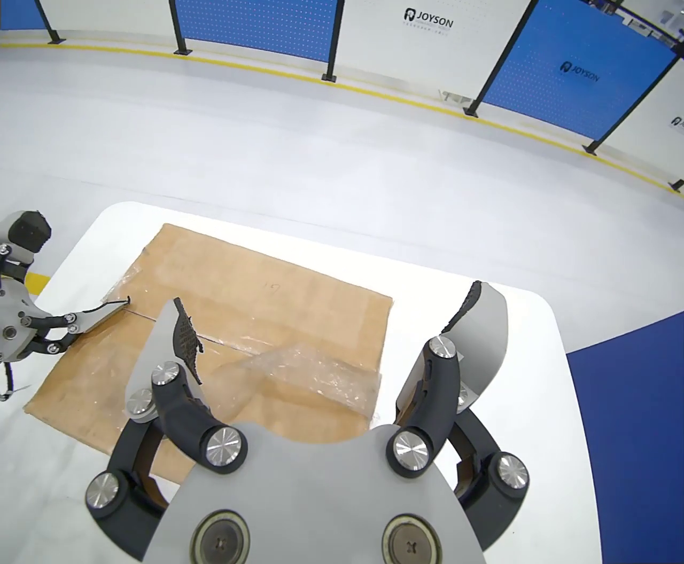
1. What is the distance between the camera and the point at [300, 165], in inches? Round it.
I'd say 65 in.
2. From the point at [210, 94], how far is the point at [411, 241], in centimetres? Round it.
190 cm or so.
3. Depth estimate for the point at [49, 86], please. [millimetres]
1853 mm from the camera.
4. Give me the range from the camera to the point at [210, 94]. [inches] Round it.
Approximately 77 in.
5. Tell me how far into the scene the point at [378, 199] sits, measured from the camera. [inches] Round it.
The camera is 63 in from the point at [378, 199].
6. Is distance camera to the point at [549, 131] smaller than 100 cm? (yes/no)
no
